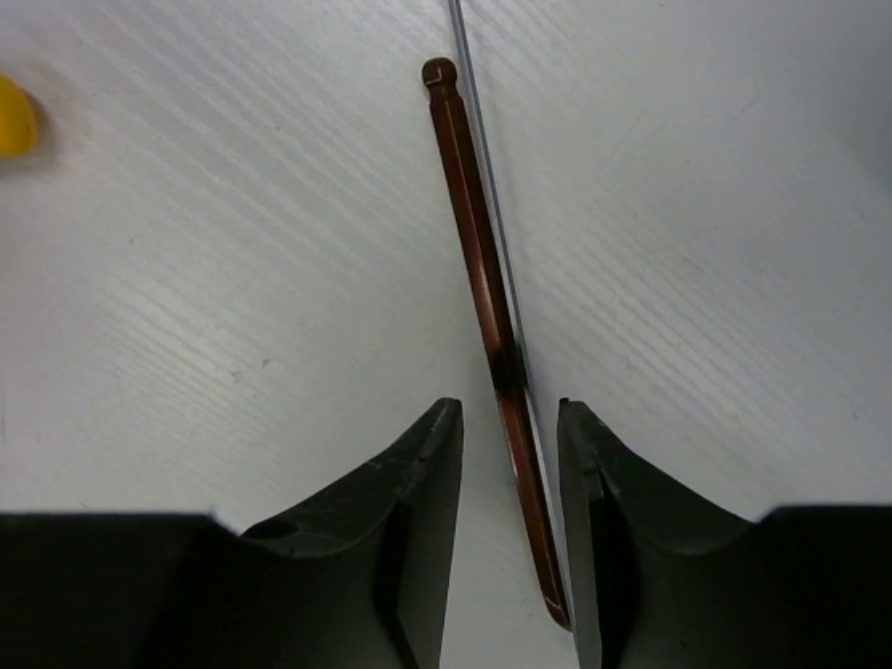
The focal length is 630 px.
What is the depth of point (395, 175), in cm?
15.1
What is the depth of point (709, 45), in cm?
15.3
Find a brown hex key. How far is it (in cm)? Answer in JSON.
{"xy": [474, 215], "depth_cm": 15.2}
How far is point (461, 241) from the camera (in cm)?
15.5
